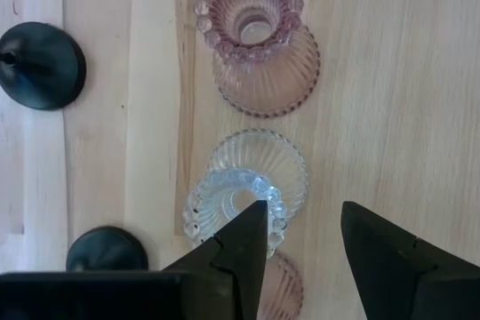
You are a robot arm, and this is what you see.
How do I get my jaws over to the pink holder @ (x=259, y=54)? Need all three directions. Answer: Left by 18 mm, then up by 56 mm, then forward by 15 mm.
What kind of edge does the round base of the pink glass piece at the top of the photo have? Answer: It has a beaded, scalloped edge.
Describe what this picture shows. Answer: A dark gripper reaches over a light wooden surface holding clear and pink ribbed glass pieces, with two round black objects on the left.
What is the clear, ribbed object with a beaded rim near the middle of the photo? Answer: It is a glass piece that looks like a candle holder.
